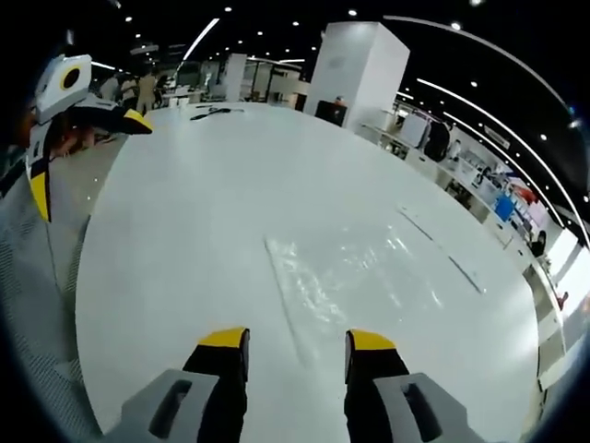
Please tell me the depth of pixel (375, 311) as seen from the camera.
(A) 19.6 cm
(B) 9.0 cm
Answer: A
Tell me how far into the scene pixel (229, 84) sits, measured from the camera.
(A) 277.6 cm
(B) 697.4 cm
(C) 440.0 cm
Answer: C
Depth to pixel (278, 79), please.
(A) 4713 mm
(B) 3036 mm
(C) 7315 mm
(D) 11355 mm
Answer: A
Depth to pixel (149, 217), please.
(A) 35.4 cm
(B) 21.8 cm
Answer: B
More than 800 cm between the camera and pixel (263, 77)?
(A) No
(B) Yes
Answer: A
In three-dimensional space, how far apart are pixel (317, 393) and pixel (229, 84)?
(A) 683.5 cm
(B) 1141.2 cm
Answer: A
